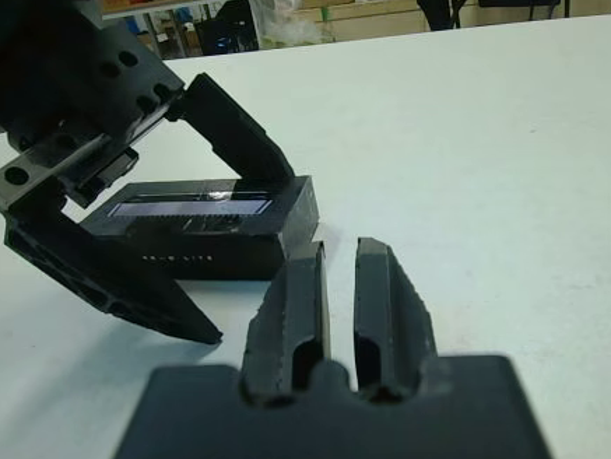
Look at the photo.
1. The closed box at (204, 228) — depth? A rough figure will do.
Around 20 cm.
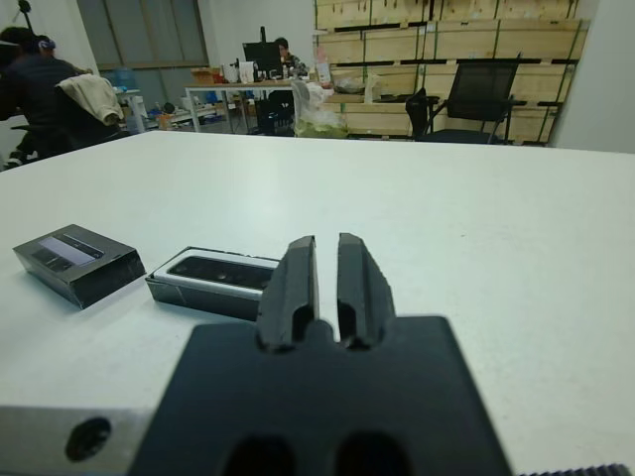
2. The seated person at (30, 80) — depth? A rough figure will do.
Around 143 cm.
